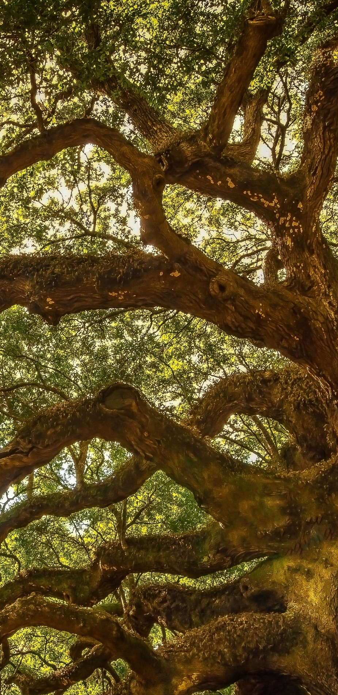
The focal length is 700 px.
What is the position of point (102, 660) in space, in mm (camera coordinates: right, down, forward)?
(-949, 4487, 9810)

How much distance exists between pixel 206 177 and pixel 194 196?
17.2 ft

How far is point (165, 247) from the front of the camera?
26.5ft

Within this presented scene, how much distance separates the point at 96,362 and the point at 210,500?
5483 mm

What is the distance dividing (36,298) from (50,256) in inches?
22.7

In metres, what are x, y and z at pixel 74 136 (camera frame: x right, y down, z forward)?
(-1.15, -2.54, 8.53)

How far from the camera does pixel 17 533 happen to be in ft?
46.1

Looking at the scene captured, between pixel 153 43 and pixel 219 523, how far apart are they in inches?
247

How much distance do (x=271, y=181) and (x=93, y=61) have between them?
2.38 m

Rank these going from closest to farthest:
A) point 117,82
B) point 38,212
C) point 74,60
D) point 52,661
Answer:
point 74,60, point 117,82, point 38,212, point 52,661

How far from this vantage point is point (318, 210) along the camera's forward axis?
846 cm

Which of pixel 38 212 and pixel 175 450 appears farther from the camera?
pixel 38 212

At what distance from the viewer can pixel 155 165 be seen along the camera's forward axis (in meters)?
8.22

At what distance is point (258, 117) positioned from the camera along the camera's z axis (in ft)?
35.8

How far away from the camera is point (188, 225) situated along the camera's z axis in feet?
45.6

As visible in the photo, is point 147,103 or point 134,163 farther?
point 147,103

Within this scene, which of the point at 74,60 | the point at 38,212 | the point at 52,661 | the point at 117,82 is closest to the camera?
the point at 74,60

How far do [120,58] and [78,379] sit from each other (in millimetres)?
6109

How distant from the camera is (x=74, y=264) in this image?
8117 millimetres

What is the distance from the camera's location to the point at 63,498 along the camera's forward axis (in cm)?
946

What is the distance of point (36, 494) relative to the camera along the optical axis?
15748 millimetres

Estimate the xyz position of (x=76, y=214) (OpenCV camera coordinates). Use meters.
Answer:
(-1.66, -2.37, 12.58)

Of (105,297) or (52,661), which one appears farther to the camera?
(52,661)
